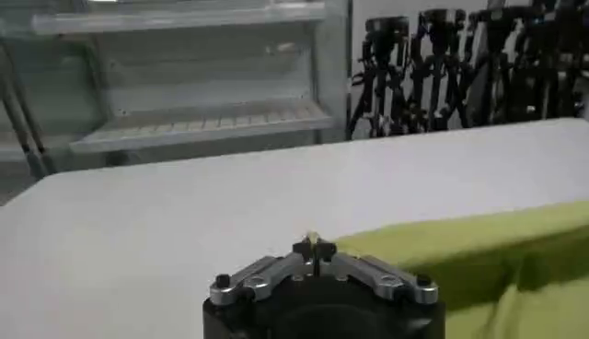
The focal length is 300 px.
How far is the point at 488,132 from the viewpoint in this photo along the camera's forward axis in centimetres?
68.2

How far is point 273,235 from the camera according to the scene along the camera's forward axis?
1.205 ft

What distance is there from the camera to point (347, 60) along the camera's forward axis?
947 mm

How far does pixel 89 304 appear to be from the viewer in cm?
28.2

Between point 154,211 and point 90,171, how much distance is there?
255 mm

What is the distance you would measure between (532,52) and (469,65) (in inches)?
10.16

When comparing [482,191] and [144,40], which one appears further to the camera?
[144,40]

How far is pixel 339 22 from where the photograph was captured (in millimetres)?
958

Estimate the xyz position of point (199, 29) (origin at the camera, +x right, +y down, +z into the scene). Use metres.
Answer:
(-0.399, -0.598, 1.251)

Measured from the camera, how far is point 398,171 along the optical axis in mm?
514

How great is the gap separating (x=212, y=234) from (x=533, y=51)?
1650 mm

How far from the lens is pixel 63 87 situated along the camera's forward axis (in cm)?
102.4

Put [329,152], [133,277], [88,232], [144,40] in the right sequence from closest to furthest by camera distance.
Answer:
1. [133,277]
2. [88,232]
3. [329,152]
4. [144,40]

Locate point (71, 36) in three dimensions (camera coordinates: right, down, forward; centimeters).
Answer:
(-82.1, -50.1, 110.3)

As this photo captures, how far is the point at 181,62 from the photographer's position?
1.287 meters

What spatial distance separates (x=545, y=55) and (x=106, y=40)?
6.160 feet

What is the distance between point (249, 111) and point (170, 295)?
1.026m

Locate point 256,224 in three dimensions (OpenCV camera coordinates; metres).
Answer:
(-0.050, 0.065, 0.392)

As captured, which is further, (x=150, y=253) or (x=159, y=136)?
(x=159, y=136)

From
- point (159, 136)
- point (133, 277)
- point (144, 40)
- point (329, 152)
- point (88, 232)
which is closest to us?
point (133, 277)

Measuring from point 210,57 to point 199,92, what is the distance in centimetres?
15.8

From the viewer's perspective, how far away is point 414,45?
47.37 inches

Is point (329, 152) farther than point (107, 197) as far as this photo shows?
Yes
